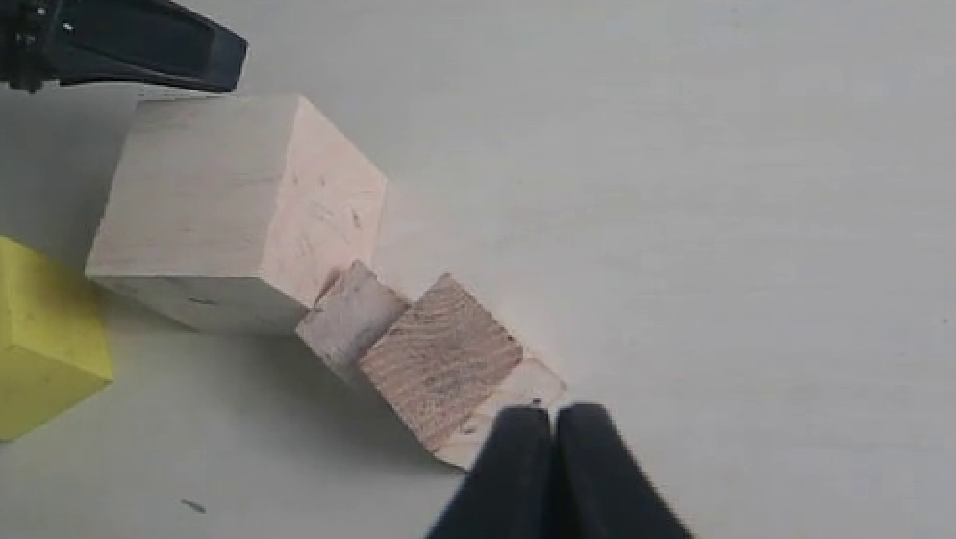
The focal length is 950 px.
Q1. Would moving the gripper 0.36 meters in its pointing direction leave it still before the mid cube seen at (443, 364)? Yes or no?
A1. no

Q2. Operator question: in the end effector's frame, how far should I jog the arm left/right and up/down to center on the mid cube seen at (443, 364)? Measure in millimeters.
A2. 35 millimeters left, then 97 millimeters down

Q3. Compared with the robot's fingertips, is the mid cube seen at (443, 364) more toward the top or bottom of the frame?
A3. top

